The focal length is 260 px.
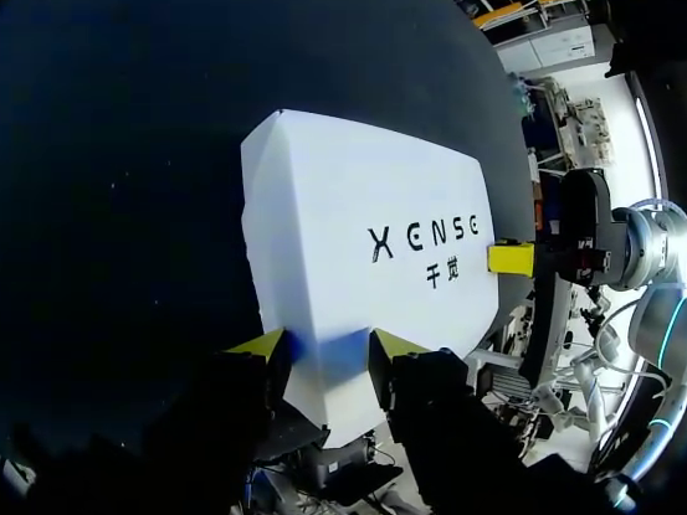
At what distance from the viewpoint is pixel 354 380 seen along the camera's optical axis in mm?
115

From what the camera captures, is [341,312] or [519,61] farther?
[519,61]

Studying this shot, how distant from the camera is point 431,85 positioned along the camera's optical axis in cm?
23.0

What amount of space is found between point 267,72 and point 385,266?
0.133m

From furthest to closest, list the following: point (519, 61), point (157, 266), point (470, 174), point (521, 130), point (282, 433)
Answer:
point (519, 61) → point (521, 130) → point (470, 174) → point (282, 433) → point (157, 266)

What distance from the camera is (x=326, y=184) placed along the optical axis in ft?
0.343

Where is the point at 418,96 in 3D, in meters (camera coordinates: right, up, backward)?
(0.075, 0.155, -0.213)

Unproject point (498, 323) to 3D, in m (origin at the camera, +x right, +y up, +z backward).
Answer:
(0.249, -0.110, -0.360)

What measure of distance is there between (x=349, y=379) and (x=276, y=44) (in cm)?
20.1

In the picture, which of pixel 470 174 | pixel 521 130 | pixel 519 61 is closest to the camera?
pixel 470 174

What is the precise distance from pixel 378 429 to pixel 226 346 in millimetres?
1631

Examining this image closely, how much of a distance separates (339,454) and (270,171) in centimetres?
101.2

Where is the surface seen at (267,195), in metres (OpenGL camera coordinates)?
(-0.033, 0.027, -0.108)

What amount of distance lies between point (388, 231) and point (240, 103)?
0.106 m

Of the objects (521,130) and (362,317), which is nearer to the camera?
(362,317)

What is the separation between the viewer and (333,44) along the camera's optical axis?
152 mm

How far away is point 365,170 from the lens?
0.385ft

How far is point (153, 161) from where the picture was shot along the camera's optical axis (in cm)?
9.5

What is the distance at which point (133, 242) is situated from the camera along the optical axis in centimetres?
9.2

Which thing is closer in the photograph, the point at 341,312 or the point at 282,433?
the point at 341,312

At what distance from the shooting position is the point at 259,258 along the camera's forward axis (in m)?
0.123

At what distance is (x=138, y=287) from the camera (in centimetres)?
9.4

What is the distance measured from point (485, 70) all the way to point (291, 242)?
545mm
